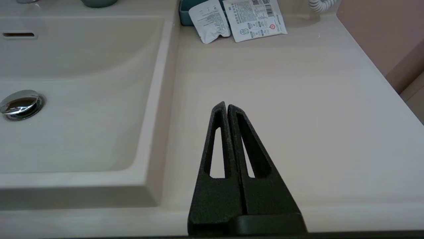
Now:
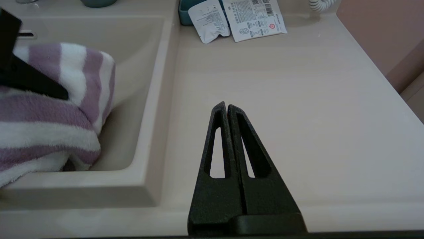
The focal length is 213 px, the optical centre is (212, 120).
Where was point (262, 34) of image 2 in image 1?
[262, 35]
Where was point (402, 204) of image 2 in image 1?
[402, 204]
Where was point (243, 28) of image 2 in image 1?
[244, 28]
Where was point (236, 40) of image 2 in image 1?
[237, 41]
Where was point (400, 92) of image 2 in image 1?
[400, 93]
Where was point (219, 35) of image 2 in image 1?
[219, 35]
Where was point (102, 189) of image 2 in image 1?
[103, 189]
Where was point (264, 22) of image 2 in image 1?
[265, 22]
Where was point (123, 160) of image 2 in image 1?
[123, 160]
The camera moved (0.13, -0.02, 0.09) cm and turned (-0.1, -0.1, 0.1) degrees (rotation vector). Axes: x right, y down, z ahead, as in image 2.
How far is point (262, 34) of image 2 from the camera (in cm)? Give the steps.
Same point in image 1: (262, 35)
Lens distortion: small
Corrected for the turn = (262, 35) rotated by (0.1, 0.1, -0.1) degrees = (262, 34)
Disparity in x = 262 - 262 = 0 px, too small to triangulate
Estimated depth ≈ 44.4 cm
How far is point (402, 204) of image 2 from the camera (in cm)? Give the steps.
Same point in image 1: (402, 204)
Lens distortion: small
Corrected for the turn = (402, 204) rotated by (0.1, 0.1, -0.1) degrees = (403, 203)
Disparity in x = 403 - 402 = 1 px, too small to triangulate
Estimated depth ≈ 24.4 cm
